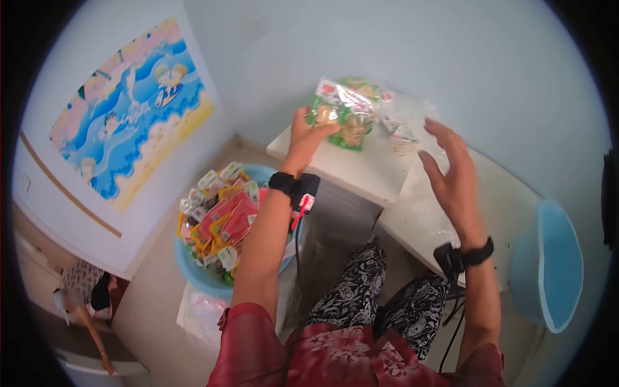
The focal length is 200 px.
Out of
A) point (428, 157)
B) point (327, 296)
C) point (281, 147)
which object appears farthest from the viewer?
point (327, 296)

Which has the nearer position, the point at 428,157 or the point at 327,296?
the point at 428,157

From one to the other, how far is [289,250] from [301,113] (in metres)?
0.331

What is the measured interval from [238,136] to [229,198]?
1212mm

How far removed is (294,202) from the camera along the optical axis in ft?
1.115

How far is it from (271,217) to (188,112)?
4.293ft

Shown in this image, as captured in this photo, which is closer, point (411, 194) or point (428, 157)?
point (428, 157)

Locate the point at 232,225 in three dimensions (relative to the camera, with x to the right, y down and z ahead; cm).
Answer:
(-23.7, 7.3, 52.9)

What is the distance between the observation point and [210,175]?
635 millimetres

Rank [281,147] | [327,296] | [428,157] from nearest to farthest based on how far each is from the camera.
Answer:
[428,157] < [281,147] < [327,296]

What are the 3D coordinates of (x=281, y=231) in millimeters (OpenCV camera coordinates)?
(-57, 52, 327)

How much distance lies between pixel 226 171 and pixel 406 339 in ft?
2.590

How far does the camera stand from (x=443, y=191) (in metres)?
0.234

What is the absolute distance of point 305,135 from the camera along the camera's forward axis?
374mm

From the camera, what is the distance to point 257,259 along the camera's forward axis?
277mm

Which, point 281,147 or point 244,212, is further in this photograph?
point 244,212

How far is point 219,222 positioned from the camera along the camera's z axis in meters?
0.537

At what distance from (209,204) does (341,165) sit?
18.29 inches

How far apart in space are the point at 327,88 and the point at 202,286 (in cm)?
67.0

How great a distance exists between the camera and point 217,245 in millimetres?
535

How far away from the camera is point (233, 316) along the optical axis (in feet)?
0.683

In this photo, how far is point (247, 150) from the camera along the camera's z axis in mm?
1764

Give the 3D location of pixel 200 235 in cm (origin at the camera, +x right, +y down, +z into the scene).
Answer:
(-37.4, 11.3, 55.7)
